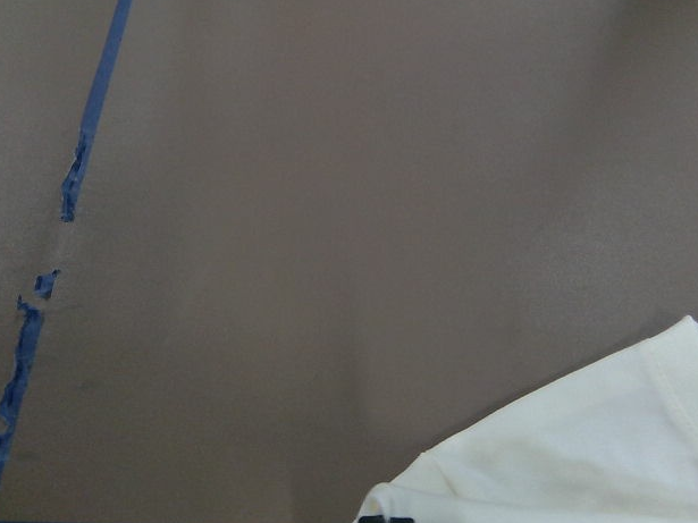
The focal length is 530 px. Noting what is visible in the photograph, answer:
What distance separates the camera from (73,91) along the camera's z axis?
311 mm

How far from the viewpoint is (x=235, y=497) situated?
215mm

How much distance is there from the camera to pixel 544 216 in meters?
0.27

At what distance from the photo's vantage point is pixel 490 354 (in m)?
0.24

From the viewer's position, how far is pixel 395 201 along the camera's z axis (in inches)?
10.76

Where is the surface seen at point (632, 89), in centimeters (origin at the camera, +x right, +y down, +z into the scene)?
(16.2, -9.9, 30.1)

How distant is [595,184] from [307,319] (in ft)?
0.54

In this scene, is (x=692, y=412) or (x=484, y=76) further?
(x=484, y=76)

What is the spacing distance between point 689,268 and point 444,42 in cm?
18.5

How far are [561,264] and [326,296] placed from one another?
0.376ft

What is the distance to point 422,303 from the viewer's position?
9.79 inches

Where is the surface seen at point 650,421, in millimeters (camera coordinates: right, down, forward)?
(127, 68, 221)

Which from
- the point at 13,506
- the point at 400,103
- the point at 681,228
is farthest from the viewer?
the point at 400,103

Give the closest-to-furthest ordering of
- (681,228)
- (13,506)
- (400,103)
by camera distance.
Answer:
(13,506) < (681,228) < (400,103)

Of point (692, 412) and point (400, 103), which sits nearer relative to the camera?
point (692, 412)

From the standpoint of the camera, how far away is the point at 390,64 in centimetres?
31.4

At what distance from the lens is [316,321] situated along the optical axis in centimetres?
24.6

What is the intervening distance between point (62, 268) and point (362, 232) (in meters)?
0.15

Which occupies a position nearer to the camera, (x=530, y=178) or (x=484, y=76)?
(x=530, y=178)

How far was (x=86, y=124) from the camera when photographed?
0.984ft

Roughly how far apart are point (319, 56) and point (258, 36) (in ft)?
0.14

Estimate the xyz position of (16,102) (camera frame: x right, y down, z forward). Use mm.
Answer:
(-195, -93, 309)

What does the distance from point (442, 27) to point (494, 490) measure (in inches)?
10.33
